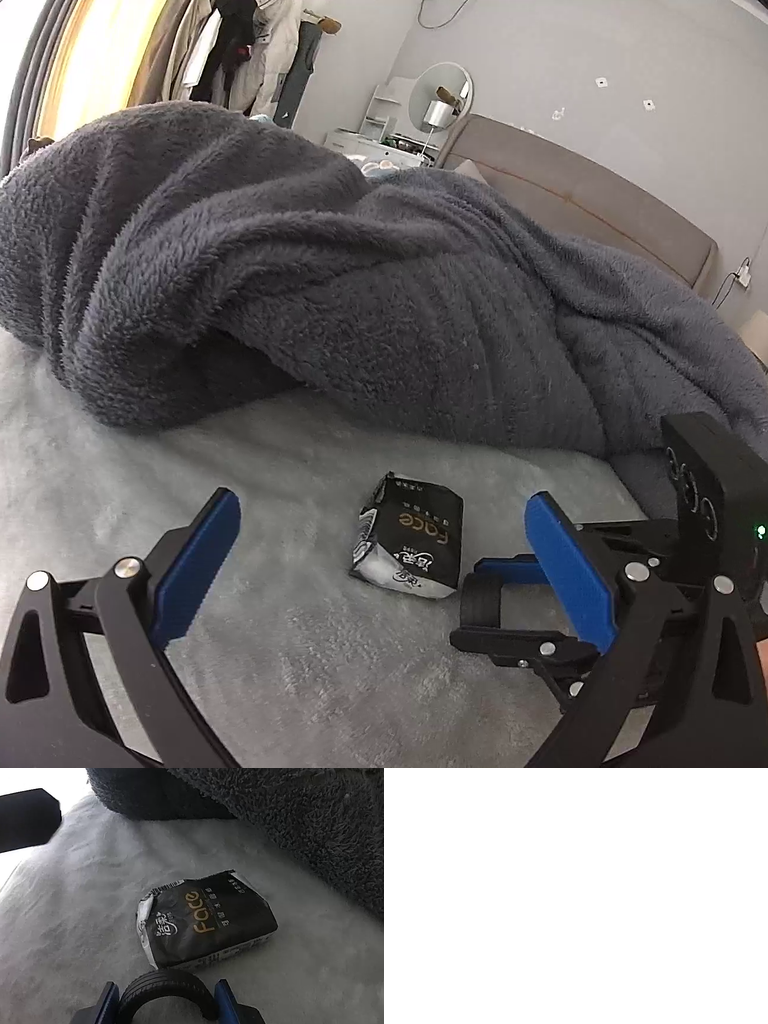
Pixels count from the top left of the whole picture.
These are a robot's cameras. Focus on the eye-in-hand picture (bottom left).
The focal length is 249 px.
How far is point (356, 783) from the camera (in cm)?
9.8
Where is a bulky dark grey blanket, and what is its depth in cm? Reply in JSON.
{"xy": [329, 770], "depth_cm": 10.4}
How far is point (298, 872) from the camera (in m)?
0.172
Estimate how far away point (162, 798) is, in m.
0.229
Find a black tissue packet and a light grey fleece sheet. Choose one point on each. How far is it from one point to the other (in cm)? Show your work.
Black tissue packet: at (208, 924), depth ≈ 13.3 cm
Light grey fleece sheet: at (46, 932), depth ≈ 16.7 cm
Offset in the image plane ≈ 11.1 cm
Depth offset = 16.7 - 13.3 = 3.4 cm
Total distance = √(offset in the image plane² + depth offset²) = √(11.1² + 3.4²) = 11.6 cm
